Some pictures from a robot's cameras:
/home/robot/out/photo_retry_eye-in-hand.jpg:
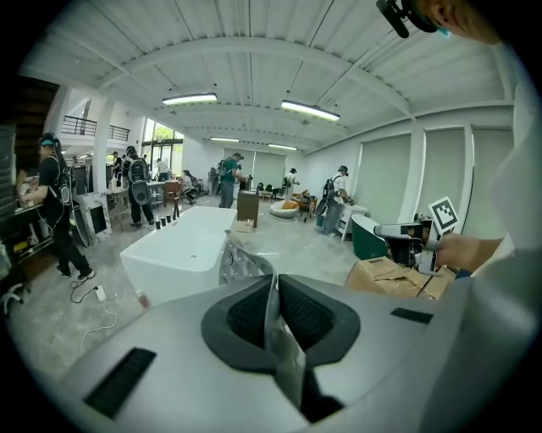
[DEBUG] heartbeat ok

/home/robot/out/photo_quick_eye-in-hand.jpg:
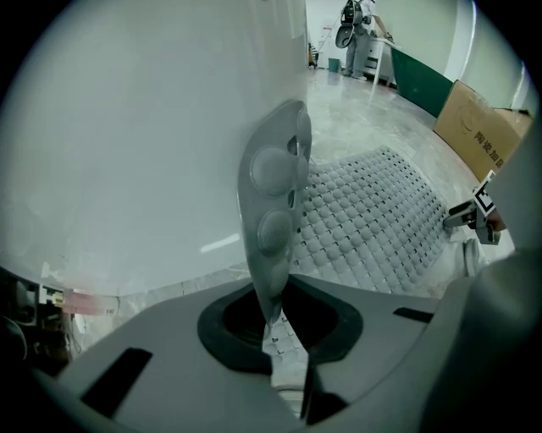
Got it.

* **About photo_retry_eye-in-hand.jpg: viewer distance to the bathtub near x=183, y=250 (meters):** 0.82
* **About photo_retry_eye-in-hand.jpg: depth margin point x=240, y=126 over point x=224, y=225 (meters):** 2.64
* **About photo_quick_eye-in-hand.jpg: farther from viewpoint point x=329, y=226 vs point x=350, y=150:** point x=350, y=150
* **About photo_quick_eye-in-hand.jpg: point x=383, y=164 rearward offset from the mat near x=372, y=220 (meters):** 0.07
